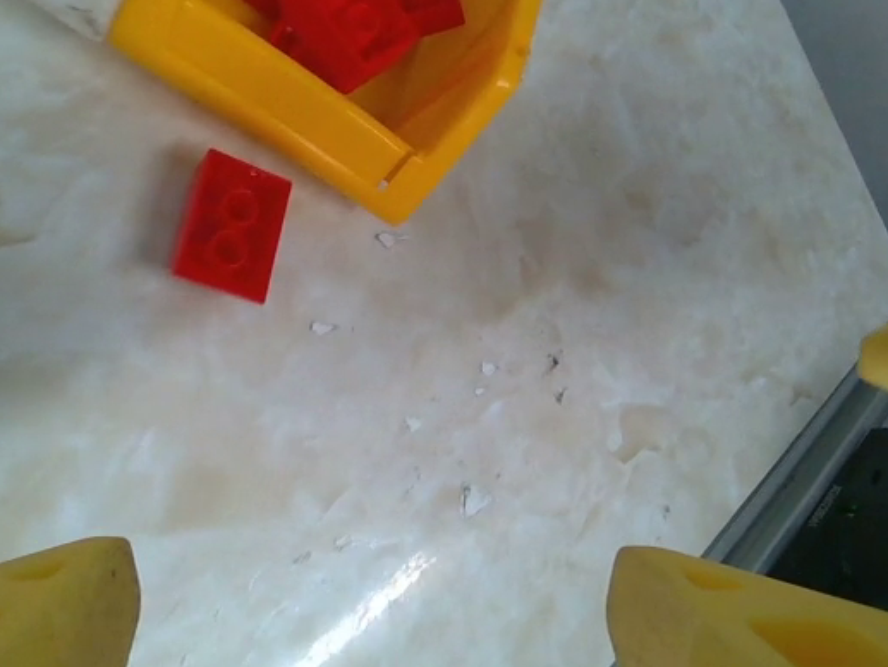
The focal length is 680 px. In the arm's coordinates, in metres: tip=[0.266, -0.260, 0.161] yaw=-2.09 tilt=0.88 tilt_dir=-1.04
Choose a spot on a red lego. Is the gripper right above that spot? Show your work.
Red lego: at (227, 246)
Going straight down, the gripper lands at: (138, 541)
Offset right in the image ≈ 0.015 m
Offset up in the image ≈ 0.096 m
Image right, in the arm's axes = (cos(yaw), sin(yaw)) = (cos(-2.09), sin(-2.09)) = (-0.496, -0.868)
Image up, in the arm's axes = (-sin(yaw), cos(yaw)) = (0.868, -0.496)
Move = offset right × image right + offset up × image up = 0.015 × (-0.496, -0.868) + 0.096 × (0.868, -0.496) = (0.076, -0.061) m
New position = tip + move = (0.266, -0.260) + (0.076, -0.061) = (0.342, -0.321) m
Distance to move = √(0.076² + (-0.061)²) = 0.097 m
Lined up (within 0.02 m)? 0.097 ≥ 0.02, so no
